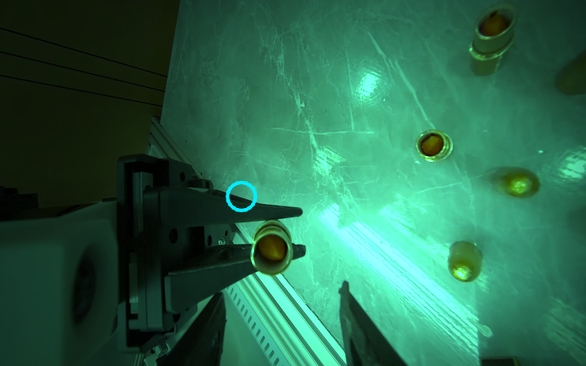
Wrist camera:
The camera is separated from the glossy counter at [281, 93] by 11.0 in.
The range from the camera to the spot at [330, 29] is 9.2 in.
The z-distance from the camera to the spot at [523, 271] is 6.2 in.
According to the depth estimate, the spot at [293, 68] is 10.4 in from the camera.
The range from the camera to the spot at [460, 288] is 7.0 in.
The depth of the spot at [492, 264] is 6.6 in.
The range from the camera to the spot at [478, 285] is 6.8 in.
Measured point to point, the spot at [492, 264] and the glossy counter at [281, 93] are 10.2 in apart.
